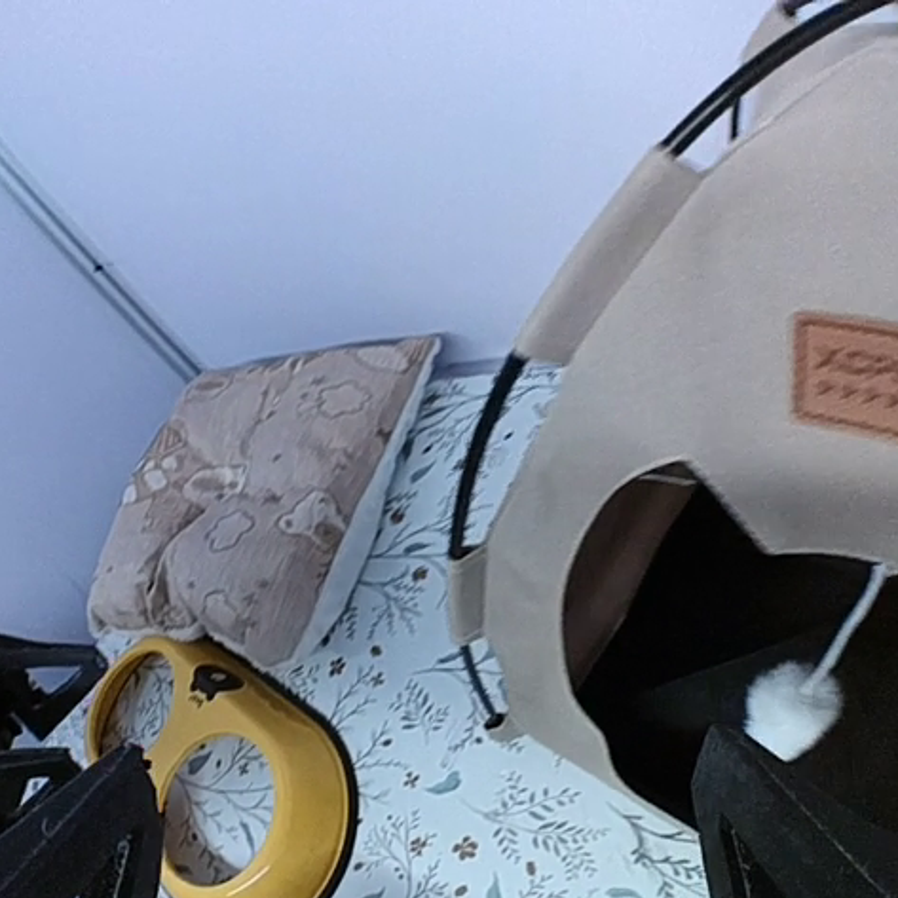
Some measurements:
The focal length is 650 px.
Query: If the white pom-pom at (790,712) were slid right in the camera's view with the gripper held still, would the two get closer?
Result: no
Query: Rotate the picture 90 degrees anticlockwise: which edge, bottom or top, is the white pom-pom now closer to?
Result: top
